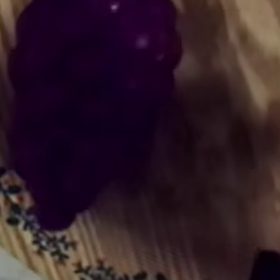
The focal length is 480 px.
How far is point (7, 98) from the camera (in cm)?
21.5
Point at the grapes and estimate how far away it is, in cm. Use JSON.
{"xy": [93, 92], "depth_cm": 16.5}
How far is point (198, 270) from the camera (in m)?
0.234
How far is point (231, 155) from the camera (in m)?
0.215
